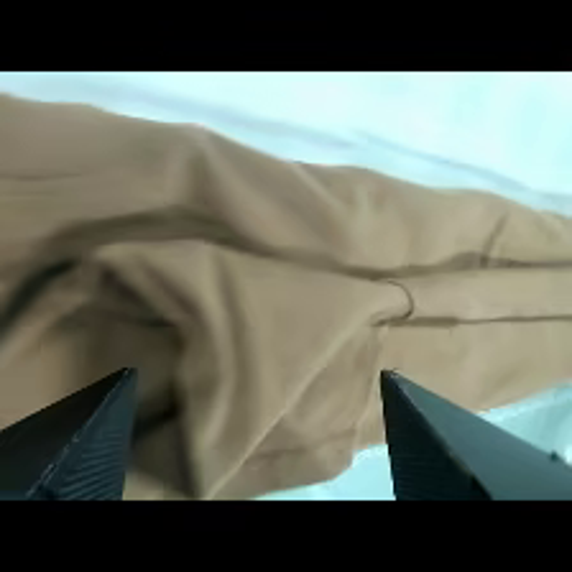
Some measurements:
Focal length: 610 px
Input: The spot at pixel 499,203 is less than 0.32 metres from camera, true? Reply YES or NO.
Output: NO
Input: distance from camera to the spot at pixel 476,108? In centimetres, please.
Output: 35.9 centimetres
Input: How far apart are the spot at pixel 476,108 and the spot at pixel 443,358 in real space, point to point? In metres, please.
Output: 0.157 metres
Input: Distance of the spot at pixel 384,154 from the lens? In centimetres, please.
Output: 31.9 centimetres
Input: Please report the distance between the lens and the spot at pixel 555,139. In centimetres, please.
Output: 43.3 centimetres
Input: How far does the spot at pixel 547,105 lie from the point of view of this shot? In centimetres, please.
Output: 41.1 centimetres
